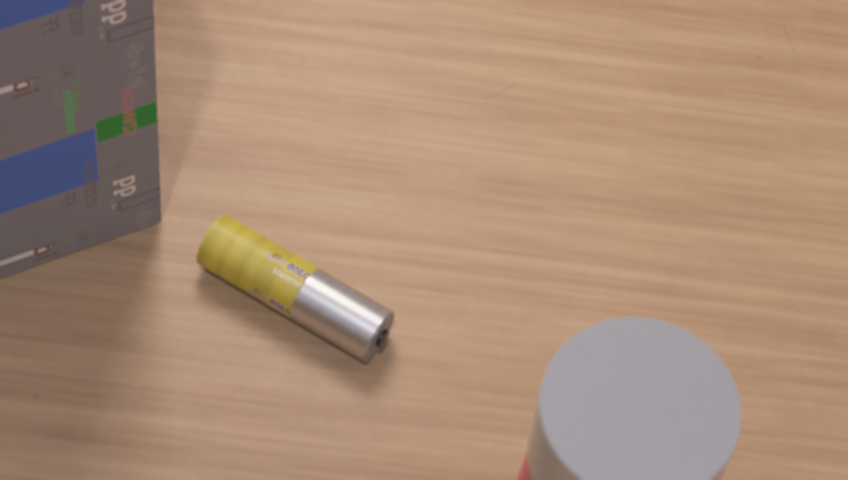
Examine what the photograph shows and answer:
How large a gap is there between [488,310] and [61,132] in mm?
120

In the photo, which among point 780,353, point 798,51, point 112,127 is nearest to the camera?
point 112,127

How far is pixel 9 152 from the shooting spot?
596mm

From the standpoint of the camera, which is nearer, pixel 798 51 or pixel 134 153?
pixel 134 153

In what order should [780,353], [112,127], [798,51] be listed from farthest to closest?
[798,51], [780,353], [112,127]

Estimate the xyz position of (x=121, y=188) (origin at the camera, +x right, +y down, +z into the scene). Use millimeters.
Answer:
(-74, -13, 632)

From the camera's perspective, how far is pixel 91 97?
23.28 inches

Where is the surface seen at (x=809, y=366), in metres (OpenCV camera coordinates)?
(0.097, 0.032, 0.648)

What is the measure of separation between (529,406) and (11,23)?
16.7 centimetres

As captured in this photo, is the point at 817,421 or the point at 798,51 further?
the point at 798,51

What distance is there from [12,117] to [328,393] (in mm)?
108

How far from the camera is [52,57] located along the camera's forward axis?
0.571 meters

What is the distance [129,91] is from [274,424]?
9.2cm

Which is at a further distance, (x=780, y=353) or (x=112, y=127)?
(x=780, y=353)

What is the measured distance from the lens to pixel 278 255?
637mm

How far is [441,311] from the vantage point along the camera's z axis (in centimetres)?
64.8

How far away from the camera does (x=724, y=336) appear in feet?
2.133

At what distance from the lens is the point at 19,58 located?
1.855 ft

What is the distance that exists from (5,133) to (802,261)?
0.684ft

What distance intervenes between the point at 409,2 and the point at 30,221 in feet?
0.421

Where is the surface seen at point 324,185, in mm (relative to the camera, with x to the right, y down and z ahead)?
(-26, -14, 664)

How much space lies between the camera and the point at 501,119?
2.222ft

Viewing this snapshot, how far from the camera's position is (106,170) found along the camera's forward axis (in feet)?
2.039
